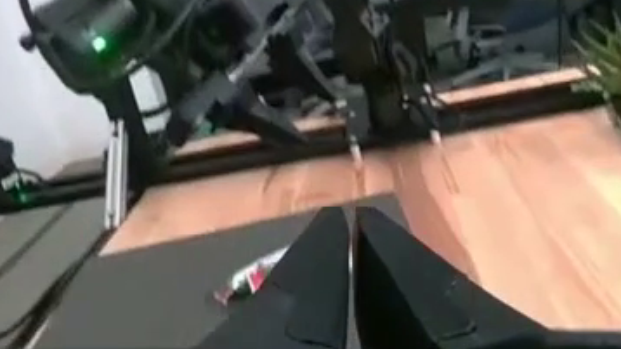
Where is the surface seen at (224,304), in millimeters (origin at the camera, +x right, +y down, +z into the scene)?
(-77, 116, 508)

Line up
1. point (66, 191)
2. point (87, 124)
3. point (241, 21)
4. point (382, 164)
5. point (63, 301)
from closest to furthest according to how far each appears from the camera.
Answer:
1. point (241, 21)
2. point (63, 301)
3. point (382, 164)
4. point (66, 191)
5. point (87, 124)

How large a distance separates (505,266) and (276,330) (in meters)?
0.443

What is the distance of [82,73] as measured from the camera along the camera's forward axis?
40.9 cm

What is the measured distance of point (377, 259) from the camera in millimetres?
82

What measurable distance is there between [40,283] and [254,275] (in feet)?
0.860

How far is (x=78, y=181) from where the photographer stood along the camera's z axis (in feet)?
2.808

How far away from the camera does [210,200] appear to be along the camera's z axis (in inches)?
28.62

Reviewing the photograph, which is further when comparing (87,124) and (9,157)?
(87,124)

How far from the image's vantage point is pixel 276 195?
698 mm

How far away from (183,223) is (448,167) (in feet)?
1.066

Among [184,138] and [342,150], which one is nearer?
[184,138]

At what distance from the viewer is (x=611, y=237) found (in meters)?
0.474

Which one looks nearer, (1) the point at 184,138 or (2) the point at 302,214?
(1) the point at 184,138

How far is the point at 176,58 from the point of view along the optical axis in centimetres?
45.3

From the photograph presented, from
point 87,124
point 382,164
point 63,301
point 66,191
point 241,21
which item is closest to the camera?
point 241,21

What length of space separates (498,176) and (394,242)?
56.1cm

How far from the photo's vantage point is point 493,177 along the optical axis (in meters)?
0.616

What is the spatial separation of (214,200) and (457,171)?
30.5 cm

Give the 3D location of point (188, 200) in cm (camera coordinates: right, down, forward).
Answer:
(-16.3, 3.4, 74.4)

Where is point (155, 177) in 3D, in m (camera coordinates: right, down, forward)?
(-0.228, 0.005, 0.818)

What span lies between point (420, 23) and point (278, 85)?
689 millimetres

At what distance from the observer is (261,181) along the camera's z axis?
0.751 meters
